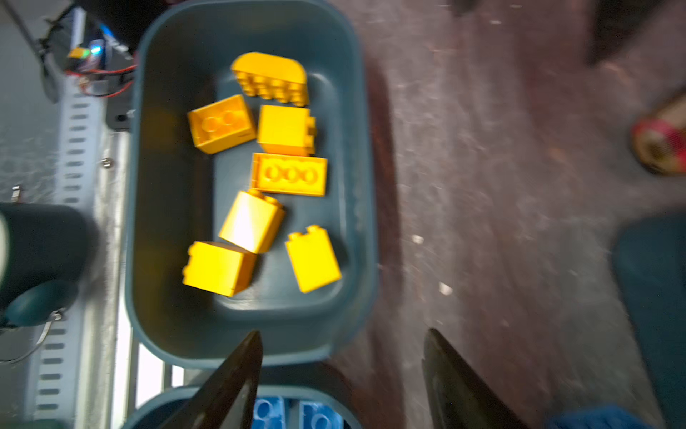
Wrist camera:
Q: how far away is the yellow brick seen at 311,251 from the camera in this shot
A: It's roughly 18.9 cm from the lens.
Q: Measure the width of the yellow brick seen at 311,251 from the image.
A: Somewhere near 3.3 cm.
